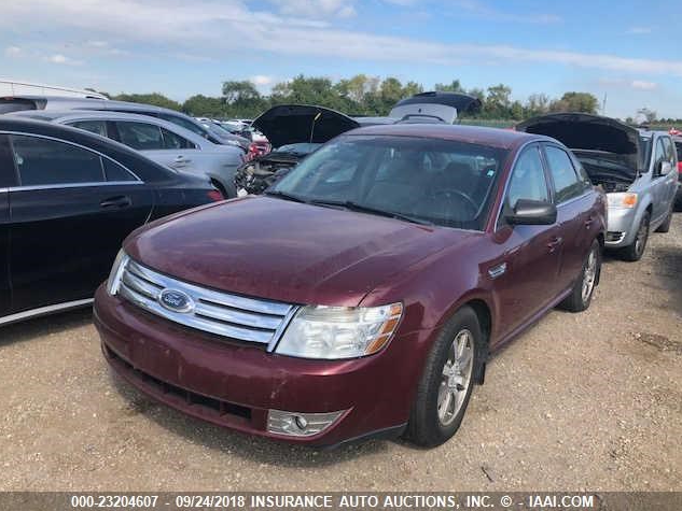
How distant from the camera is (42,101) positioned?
869 centimetres

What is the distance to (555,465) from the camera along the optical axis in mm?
3012

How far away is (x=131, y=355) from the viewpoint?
9.19 ft

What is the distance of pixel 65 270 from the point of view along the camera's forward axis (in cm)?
400

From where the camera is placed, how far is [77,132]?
4.33m

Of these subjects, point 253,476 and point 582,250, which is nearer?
point 253,476

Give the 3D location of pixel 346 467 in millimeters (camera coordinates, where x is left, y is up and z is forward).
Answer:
(-27, -1047, 2866)

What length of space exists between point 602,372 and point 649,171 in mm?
4797

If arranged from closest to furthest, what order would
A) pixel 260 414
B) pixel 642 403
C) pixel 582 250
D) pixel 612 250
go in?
pixel 260 414
pixel 642 403
pixel 582 250
pixel 612 250

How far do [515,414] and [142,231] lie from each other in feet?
8.06

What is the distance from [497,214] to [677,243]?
733 centimetres

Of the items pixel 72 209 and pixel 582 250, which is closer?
pixel 72 209

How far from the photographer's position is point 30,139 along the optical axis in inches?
159

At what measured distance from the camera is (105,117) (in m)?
6.92

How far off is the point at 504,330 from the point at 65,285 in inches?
117

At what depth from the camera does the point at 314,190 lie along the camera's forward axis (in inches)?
155

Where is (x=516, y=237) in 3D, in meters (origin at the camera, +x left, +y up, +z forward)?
(-1.08, 0.11, 3.59)

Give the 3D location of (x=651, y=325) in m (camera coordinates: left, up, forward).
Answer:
(-2.81, -0.64, 5.27)

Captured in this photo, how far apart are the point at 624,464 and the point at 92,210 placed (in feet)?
12.3

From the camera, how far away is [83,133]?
4368mm

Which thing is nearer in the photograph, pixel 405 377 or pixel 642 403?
pixel 405 377

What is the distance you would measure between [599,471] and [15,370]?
11.3 ft

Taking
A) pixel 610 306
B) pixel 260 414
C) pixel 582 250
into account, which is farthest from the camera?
pixel 610 306
